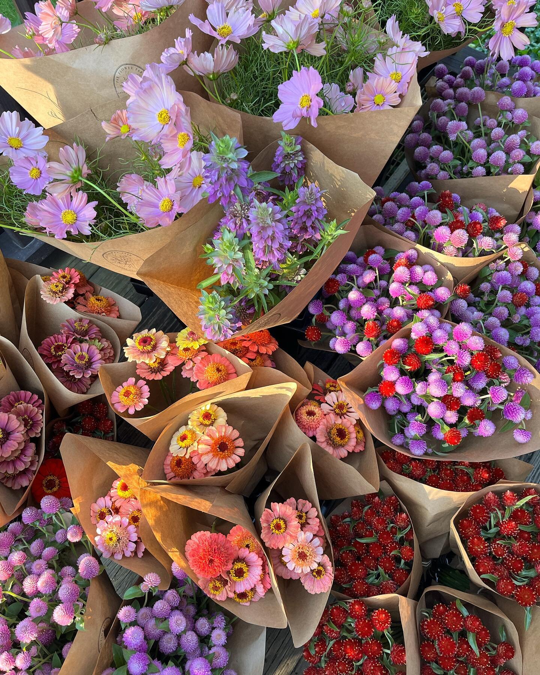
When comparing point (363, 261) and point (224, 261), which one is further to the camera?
point (363, 261)

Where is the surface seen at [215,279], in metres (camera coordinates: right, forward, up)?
(-0.08, 0.70, 0.08)

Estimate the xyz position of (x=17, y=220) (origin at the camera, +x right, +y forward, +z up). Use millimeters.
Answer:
(-490, 954, 227)

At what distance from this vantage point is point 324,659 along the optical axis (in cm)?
76

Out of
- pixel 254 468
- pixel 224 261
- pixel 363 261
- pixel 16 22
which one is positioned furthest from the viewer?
pixel 16 22

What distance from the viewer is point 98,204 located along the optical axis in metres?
0.93

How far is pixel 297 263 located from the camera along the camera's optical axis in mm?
758

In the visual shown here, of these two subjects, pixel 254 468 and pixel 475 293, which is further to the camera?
pixel 475 293

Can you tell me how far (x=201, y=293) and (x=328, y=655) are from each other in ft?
1.99

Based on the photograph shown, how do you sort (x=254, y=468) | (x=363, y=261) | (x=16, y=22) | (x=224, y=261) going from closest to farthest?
(x=224, y=261) < (x=254, y=468) < (x=363, y=261) < (x=16, y=22)

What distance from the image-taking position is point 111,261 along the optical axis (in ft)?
2.66

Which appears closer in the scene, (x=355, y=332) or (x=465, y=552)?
(x=465, y=552)

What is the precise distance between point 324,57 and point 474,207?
0.40 m

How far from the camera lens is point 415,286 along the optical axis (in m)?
0.86

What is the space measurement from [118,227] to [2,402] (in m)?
0.38

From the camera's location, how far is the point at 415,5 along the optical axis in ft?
3.42

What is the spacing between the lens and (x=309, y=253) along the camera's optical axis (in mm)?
854

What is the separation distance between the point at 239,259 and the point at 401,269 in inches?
12.3

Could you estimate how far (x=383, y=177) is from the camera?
1.26 m

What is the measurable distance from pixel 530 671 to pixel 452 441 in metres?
0.33

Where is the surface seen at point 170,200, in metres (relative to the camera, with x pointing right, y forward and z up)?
(-0.15, 0.73, 0.21)

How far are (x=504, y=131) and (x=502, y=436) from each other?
27.4 inches

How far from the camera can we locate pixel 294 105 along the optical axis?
74cm
